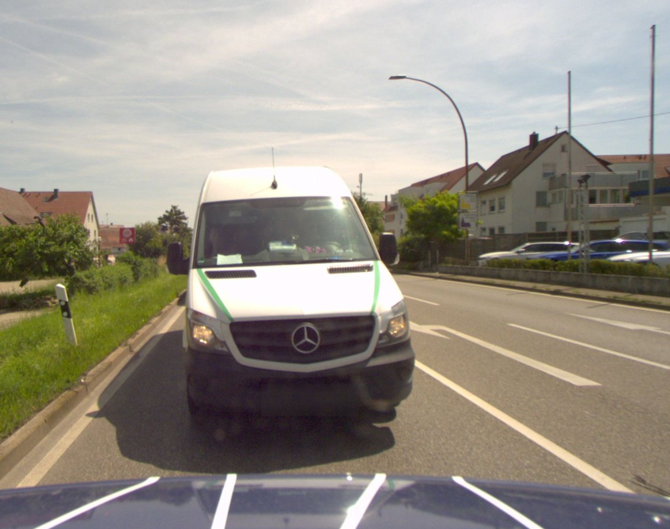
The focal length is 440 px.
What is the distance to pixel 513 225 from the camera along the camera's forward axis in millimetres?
45983

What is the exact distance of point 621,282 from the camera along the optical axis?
14.4 meters

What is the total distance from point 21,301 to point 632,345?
60.5 ft

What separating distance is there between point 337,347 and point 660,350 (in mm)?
6584

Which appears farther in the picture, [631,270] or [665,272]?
[631,270]

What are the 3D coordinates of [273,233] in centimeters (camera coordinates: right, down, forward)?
(-84, -39, 555)

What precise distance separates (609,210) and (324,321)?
47.2 meters

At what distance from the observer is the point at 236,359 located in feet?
10.7

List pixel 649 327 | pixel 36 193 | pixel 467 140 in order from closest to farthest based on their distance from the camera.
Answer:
pixel 649 327, pixel 467 140, pixel 36 193

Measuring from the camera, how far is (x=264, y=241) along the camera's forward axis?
5342mm

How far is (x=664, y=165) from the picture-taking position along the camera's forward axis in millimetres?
74554

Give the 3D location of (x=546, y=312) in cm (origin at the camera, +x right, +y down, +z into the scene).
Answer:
(467, 110, 1188)

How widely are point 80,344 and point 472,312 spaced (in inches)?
353

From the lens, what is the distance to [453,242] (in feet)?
89.6

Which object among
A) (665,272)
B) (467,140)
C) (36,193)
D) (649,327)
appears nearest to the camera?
(649,327)

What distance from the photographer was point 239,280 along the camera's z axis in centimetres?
394

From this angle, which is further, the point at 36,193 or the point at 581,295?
the point at 36,193

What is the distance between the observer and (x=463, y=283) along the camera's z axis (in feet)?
64.3

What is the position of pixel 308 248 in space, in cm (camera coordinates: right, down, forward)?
(-38, -20, 526)

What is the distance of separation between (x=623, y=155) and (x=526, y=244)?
189 feet

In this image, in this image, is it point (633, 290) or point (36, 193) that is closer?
point (633, 290)

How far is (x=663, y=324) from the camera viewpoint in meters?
10.3

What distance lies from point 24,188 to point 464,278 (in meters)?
70.7
